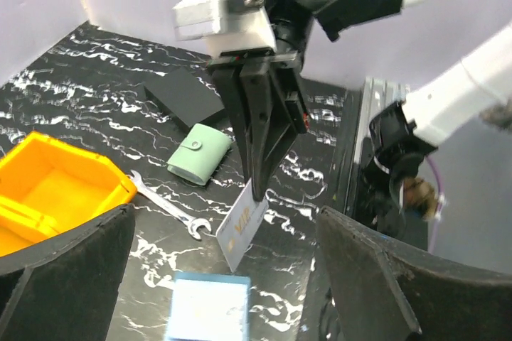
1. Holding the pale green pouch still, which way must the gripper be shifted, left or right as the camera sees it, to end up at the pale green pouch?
Left.
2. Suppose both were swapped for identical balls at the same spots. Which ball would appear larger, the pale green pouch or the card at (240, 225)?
The card.
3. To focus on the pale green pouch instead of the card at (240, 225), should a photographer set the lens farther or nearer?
Farther.
